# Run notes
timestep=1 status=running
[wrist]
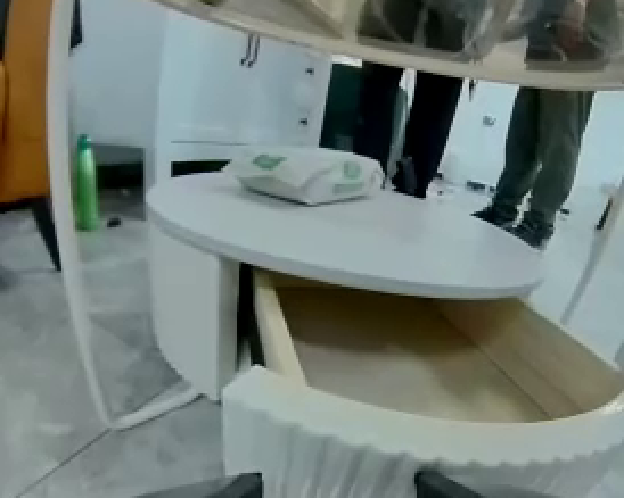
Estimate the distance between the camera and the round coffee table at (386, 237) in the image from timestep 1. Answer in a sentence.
The scene depth at the round coffee table at (386, 237) in the image from timestep 1 is 277 millimeters.
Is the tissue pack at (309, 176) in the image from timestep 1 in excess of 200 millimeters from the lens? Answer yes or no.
Yes.
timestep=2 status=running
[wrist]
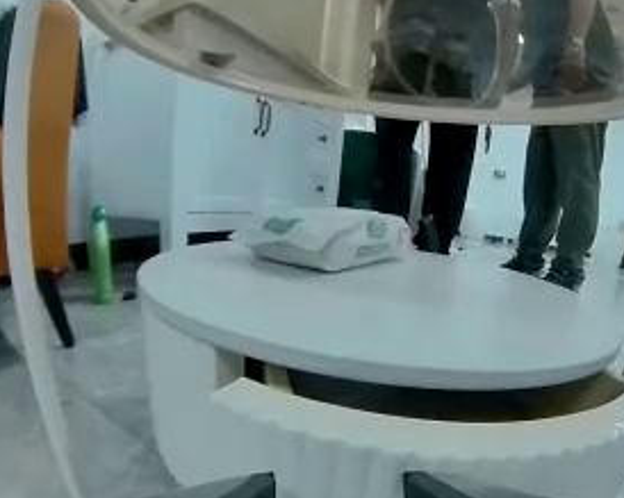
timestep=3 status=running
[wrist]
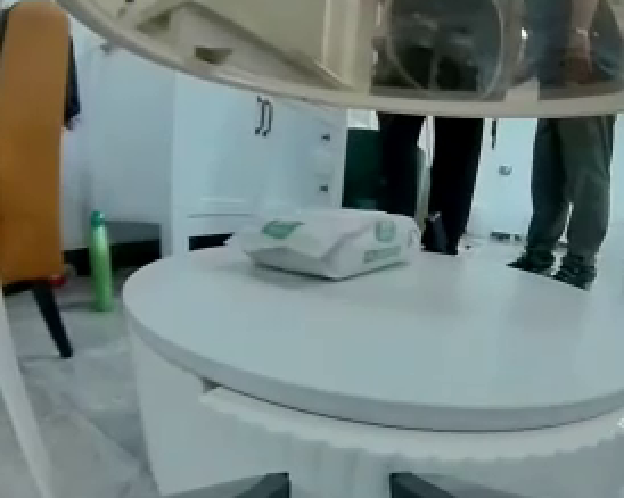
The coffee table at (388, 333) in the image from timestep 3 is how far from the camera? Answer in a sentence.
The coffee table at (388, 333) in the image from timestep 3 has a depth from the camera of 159 millimeters.
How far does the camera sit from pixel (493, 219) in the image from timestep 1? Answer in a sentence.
Looking through the camera, pixel (493, 219) in the image from timestep 1 is about 1423 millimeters away.
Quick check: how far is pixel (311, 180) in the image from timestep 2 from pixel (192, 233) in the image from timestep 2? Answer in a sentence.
The 3D distance between pixel (311, 180) in the image from timestep 2 and pixel (192, 233) in the image from timestep 2 comes to 660 millimeters.
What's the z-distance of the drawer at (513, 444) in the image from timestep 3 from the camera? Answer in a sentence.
The picture puts the drawer at (513, 444) in the image from timestep 3 at a depth of 89 millimeters.
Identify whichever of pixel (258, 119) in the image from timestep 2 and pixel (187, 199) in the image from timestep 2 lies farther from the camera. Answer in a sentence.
Between pixel (187, 199) in the image from timestep 2 and pixel (258, 119) in the image from timestep 2, the one that lies farther from the camera is pixel (258, 119) in the image from timestep 2.
